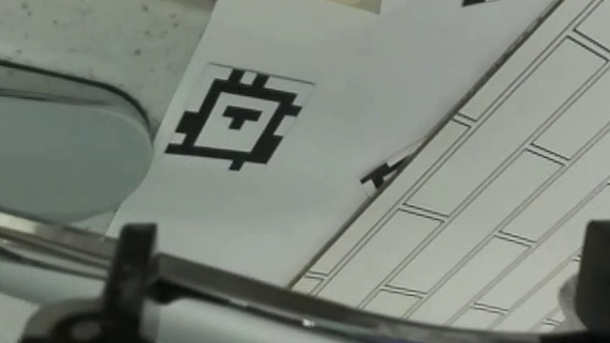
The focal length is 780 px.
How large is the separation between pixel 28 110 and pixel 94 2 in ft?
0.127

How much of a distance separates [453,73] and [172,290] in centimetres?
18.9

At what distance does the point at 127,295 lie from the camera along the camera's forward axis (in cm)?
12.5

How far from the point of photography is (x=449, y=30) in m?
0.293

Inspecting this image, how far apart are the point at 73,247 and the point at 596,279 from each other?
107mm

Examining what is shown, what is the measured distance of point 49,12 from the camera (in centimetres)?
22.2

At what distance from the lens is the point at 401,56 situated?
29.4 centimetres

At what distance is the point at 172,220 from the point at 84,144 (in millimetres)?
67

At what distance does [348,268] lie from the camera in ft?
1.248

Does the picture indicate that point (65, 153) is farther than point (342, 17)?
No

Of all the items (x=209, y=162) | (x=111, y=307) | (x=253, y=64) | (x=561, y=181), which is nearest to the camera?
(x=111, y=307)

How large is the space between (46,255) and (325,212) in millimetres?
187

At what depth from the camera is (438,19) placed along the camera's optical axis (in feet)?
0.944

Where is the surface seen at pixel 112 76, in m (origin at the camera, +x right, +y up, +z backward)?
(-0.062, 0.031, -0.248)

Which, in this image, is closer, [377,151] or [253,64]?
[253,64]

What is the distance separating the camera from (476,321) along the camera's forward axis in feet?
1.536

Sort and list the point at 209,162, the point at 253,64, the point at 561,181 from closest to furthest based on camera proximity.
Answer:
the point at 253,64, the point at 209,162, the point at 561,181

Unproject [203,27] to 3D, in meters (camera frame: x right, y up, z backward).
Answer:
(-0.033, 0.046, -0.249)

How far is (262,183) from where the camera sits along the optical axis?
0.314 m

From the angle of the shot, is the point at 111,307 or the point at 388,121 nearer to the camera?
the point at 111,307

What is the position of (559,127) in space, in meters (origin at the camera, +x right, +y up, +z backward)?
(0.111, 0.020, -0.361)

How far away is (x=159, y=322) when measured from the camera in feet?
0.507

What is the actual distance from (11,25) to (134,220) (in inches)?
4.05
